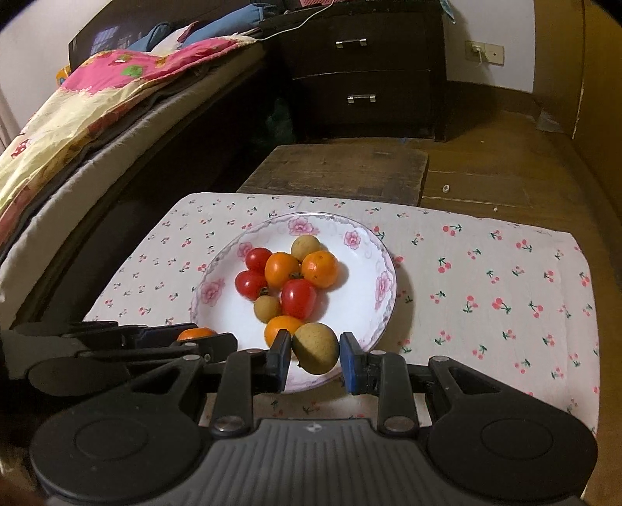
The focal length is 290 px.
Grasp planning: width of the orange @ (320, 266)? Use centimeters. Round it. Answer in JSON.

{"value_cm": 3}

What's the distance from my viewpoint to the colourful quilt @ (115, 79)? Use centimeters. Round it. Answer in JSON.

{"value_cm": 51}

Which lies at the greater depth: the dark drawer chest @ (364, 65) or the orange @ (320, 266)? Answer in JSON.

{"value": "dark drawer chest"}

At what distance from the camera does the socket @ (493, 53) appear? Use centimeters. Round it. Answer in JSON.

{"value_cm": 77}

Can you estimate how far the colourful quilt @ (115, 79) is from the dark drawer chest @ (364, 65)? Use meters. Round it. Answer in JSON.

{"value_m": 0.73}

